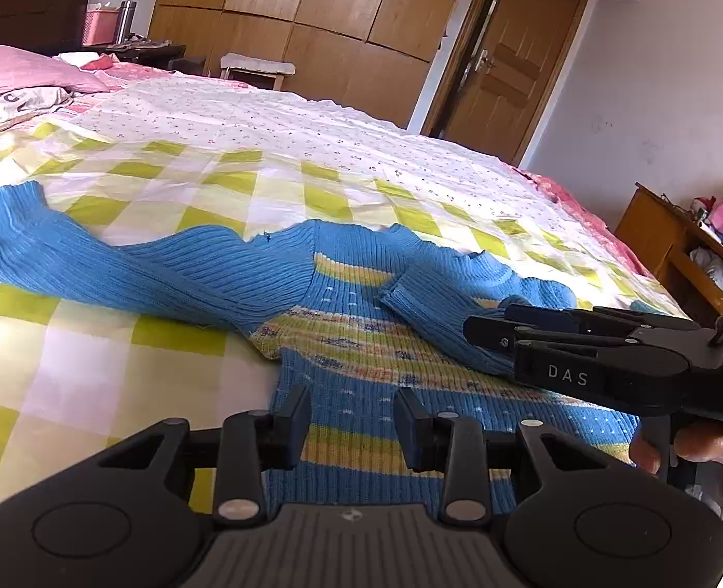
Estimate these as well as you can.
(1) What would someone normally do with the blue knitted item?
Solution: Wear it to keep warm
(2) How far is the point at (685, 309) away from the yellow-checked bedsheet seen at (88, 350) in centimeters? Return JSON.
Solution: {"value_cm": 203.3}
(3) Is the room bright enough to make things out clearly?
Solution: Yes, the room is well lit and most things are easy to make out.
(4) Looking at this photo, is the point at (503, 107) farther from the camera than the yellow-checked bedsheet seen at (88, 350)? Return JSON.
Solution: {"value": true}
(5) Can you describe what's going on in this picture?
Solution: A blue knitted sweater with yellowish patterned stripes is spread out on a bed, with one sleeve stretched to the left and the other folded across it. Black gripper jaws are in the foreground, and another black gripper held by a hand reaches in from the right. Wooden cabinets, a brown door and a wooden desk stand around the room.
